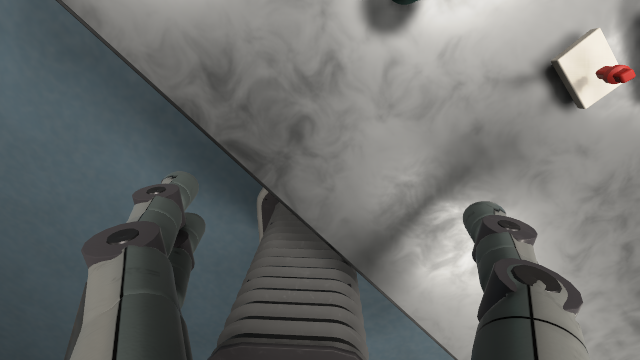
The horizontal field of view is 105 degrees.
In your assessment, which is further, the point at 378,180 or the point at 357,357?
the point at 357,357

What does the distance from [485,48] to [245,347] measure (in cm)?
58.5

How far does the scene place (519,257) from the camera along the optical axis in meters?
0.08

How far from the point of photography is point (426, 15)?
311 millimetres

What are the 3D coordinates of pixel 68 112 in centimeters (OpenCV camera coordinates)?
(-120.9, -32.5, 119.7)

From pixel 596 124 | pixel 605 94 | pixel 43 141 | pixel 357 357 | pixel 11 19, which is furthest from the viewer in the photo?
pixel 43 141

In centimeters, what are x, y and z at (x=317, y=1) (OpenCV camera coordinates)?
(-0.3, -22.2, 31.0)

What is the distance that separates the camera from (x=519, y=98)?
0.34m

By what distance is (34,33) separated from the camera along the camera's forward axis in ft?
3.53

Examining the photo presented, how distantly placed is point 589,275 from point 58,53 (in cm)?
191.3

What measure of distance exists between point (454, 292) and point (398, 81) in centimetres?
40.2

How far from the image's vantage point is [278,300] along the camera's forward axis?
1.781 ft

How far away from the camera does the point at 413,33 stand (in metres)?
0.32

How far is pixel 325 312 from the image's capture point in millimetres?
511

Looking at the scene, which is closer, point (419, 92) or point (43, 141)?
point (419, 92)

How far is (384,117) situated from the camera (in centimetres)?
35.9

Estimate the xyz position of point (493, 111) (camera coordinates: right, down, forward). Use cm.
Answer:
(24.4, -9.6, 35.0)

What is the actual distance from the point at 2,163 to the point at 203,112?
1771mm

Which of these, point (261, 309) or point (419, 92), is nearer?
point (419, 92)

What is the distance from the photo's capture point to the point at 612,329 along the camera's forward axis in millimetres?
494

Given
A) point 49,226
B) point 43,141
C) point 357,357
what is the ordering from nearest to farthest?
point 357,357 → point 43,141 → point 49,226

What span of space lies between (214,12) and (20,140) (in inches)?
65.69

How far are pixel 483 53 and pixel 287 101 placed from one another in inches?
10.50
